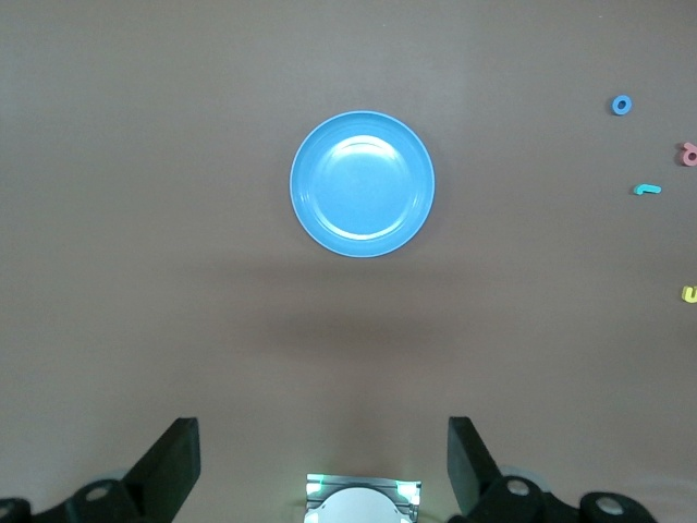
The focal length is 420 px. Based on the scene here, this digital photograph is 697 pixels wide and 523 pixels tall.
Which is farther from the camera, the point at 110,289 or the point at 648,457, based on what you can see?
the point at 648,457

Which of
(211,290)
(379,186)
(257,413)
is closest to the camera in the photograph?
(379,186)

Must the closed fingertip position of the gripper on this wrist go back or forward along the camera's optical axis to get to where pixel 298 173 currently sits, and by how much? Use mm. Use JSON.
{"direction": "forward", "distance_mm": 417}

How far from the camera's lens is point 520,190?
59.9 centimetres

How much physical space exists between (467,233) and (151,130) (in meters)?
0.470

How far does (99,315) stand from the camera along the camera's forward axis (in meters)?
0.649

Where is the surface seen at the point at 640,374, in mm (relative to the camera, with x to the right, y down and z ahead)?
(460, 172, 665)

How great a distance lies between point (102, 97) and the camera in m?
0.574

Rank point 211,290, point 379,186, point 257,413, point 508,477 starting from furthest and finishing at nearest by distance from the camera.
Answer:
point 257,413
point 211,290
point 379,186
point 508,477

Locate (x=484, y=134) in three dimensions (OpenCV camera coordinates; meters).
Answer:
(0.183, -0.182, 0.581)

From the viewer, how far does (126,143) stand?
58.8 cm

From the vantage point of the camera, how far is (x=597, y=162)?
0.589 m

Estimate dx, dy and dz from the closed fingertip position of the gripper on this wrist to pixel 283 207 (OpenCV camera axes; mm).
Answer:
(-88, -146, 443)

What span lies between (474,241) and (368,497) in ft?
1.498

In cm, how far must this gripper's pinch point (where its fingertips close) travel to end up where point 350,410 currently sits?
54.6

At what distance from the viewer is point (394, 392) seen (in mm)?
675

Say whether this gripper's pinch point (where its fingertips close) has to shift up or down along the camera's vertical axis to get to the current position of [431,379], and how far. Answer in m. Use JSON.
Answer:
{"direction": "down", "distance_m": 0.118}

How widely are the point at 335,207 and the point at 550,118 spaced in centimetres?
32.0

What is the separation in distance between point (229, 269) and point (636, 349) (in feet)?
2.105

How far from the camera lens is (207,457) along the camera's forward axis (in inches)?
27.87

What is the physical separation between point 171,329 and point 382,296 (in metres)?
0.332

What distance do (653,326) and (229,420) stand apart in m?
0.689

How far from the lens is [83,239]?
62.1cm

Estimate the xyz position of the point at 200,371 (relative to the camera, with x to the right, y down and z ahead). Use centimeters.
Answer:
(-24.0, 16.7, 67.0)

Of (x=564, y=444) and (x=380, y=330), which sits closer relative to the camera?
(x=380, y=330)

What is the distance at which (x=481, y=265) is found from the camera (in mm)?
625

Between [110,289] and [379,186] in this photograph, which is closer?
[379,186]
